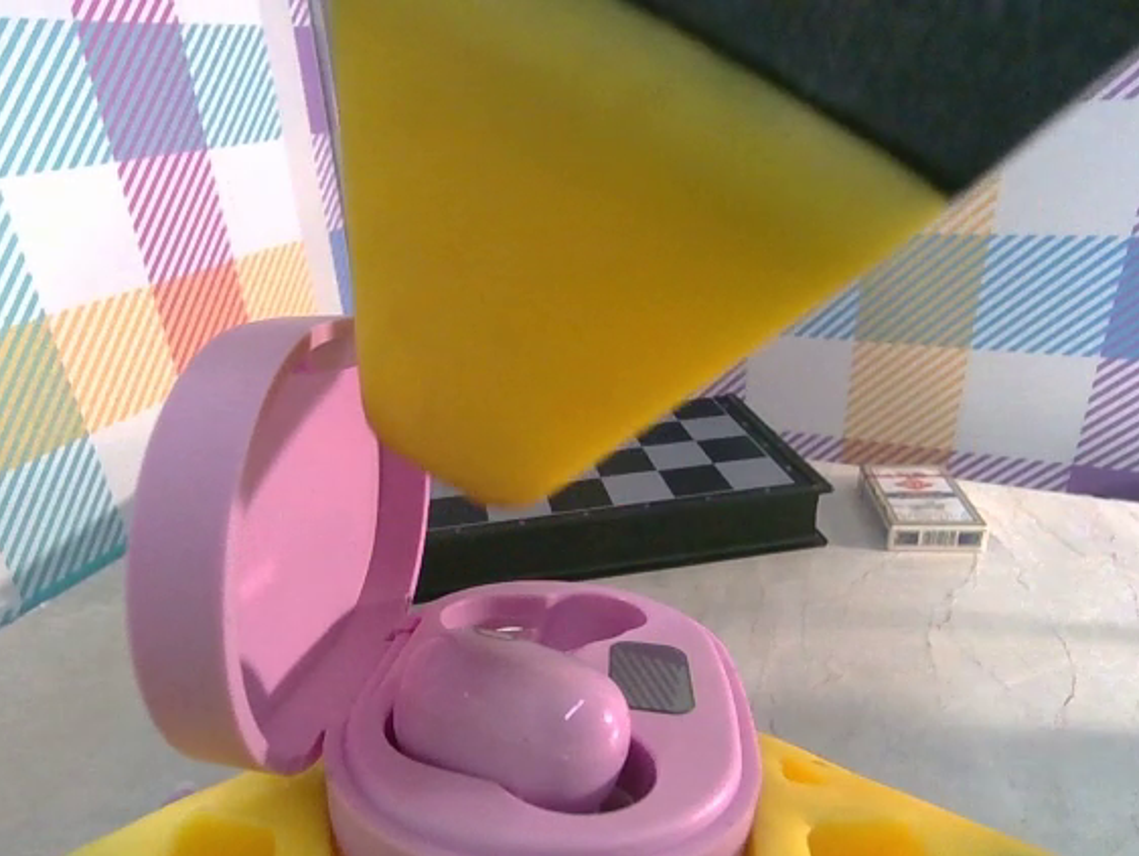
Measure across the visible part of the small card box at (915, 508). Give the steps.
Physical span: about 6.2 cm
Opposite edges: (873, 507), (974, 510)
Span in pixels = sqrt((974 - 873)^2 + (510 - 507)^2) = 101 px
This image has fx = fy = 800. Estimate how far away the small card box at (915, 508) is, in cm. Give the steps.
Depth = focal length * physical span / span in pixels = 800 * 6.2 / 101 = 49.1 cm
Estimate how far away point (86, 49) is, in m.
0.536
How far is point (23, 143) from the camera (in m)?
0.507
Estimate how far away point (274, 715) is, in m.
0.076
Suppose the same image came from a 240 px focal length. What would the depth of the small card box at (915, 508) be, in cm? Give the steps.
Depth = focal length * physical span / span in pixels = 240 * 6.2 / 101 = 14.7 cm
